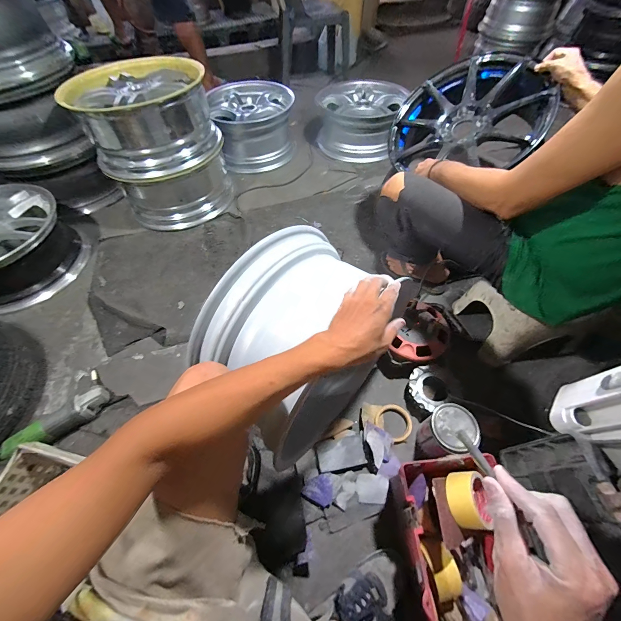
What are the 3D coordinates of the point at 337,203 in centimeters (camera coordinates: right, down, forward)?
(11.9, -47.5, 130.4)

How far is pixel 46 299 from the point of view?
41.86 inches

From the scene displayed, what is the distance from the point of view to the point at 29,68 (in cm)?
107.5

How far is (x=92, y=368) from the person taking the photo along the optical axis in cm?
87.5

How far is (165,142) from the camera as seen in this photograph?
104.5cm

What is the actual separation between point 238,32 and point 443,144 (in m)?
2.04

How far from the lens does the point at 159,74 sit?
108.5cm

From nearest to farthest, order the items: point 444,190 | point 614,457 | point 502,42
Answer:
point 614,457 → point 444,190 → point 502,42

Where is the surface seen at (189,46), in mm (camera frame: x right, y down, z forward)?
(-787, -1715, 1904)

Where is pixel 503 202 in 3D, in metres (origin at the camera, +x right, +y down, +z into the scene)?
(0.360, -0.202, 0.547)

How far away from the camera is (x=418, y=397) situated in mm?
764

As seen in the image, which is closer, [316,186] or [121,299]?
[121,299]

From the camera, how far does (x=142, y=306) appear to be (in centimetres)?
97.7

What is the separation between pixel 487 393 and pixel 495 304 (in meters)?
0.23

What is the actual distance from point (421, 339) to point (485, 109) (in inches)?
26.41

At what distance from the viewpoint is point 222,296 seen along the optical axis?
49.9cm

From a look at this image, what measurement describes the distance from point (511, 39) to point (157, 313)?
2630 millimetres

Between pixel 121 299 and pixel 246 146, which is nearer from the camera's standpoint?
pixel 121 299

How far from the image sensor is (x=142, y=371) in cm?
88.4

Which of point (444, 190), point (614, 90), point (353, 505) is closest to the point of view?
point (614, 90)

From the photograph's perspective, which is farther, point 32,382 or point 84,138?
point 84,138

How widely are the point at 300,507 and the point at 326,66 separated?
2779 mm

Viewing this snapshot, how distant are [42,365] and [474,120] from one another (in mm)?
1452
